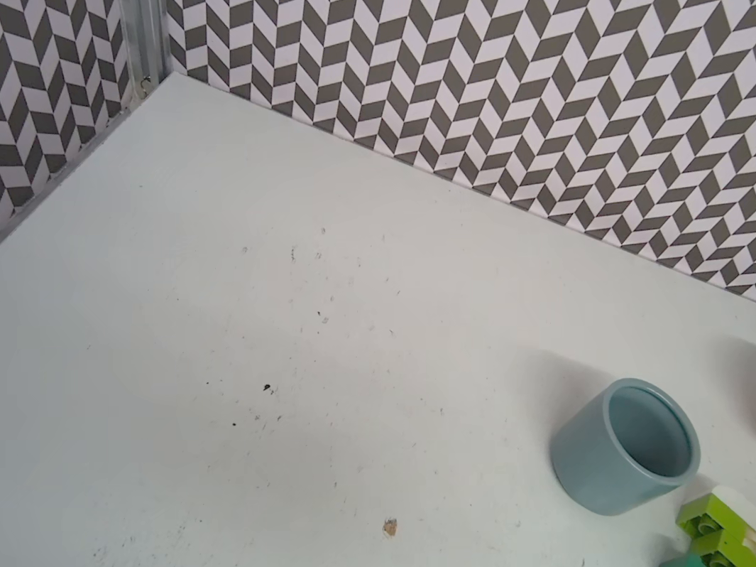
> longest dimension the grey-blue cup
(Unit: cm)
10.0 cm
